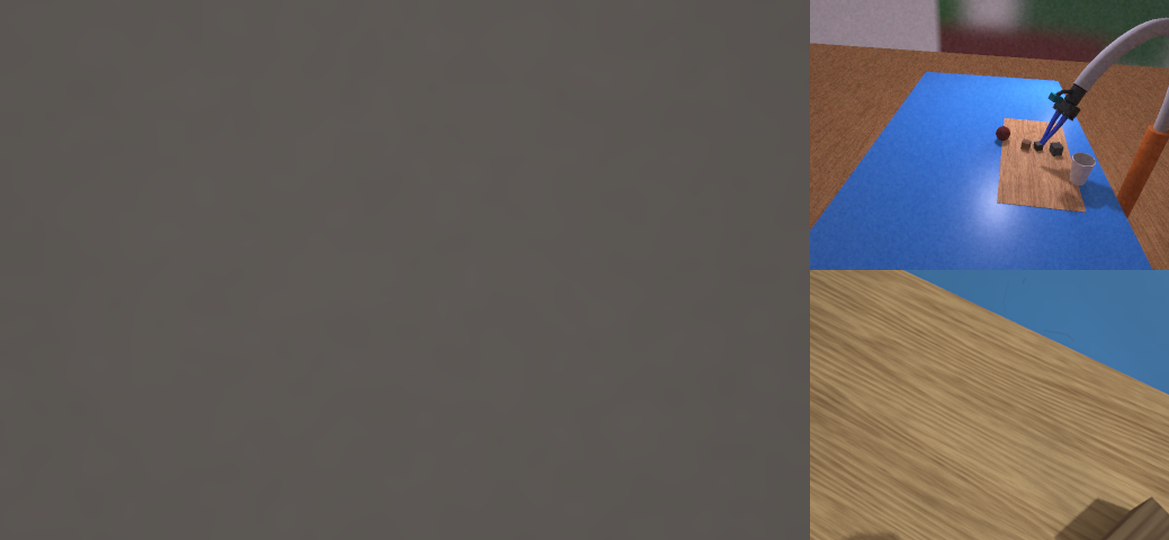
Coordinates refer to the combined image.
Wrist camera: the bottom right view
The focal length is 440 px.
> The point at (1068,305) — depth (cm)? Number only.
27.6
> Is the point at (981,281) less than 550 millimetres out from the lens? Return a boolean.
True
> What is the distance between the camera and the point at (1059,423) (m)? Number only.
0.241
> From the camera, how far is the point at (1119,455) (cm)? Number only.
23.4
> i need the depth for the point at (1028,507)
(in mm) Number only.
221
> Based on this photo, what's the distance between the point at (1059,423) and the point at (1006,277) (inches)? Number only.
4.1
